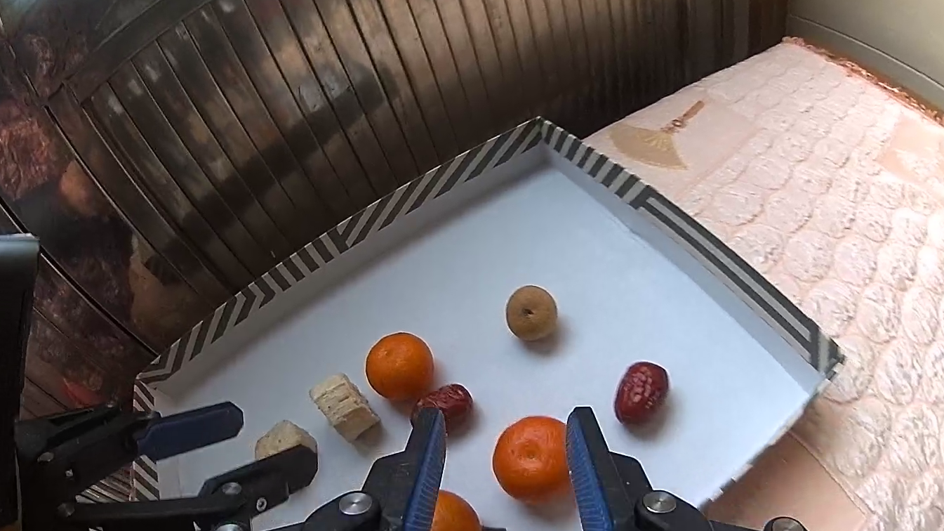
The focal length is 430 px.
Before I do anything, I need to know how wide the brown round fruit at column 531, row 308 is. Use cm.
2.3 cm
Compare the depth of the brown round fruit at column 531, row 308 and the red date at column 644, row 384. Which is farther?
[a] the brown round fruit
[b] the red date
a
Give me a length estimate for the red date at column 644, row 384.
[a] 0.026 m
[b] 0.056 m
a
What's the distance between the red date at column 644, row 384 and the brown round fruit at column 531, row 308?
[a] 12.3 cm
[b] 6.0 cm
b
